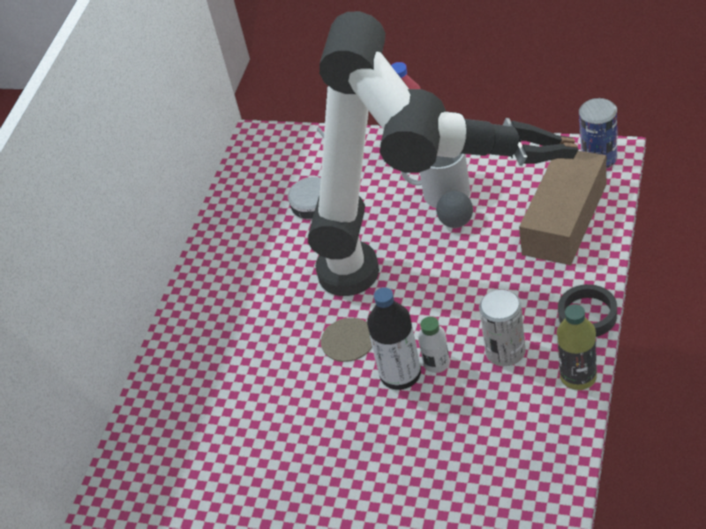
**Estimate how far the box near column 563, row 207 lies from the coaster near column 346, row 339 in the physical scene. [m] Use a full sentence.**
The Euclidean distance from the coaster near column 346, row 339 to the box near column 563, row 207 measures 0.44 meters.

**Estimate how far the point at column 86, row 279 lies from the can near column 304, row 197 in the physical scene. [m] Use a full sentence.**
The Euclidean distance from the can near column 304, row 197 to the point at column 86, row 279 measures 0.51 meters.

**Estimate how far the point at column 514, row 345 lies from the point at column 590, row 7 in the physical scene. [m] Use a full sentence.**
The Euclidean distance from the point at column 590, row 7 to the point at column 514, row 345 measures 2.24 meters.

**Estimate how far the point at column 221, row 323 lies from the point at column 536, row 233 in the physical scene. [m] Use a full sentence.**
The Euclidean distance from the point at column 536, row 233 to the point at column 221, row 323 measures 0.57 meters.

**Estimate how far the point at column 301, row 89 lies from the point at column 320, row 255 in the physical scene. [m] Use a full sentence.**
The Euclidean distance from the point at column 320, row 255 to the point at column 301, row 89 measures 1.87 meters.

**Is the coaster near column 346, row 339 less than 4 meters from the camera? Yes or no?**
Yes.

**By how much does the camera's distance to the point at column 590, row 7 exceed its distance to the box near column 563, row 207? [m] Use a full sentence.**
The distance from the camera to the point at column 590, row 7 exceeds that to the box near column 563, row 207 by 1.82 meters.

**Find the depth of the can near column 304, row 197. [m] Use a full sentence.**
Measured from the camera, the can near column 304, row 197 is 2.43 meters away.

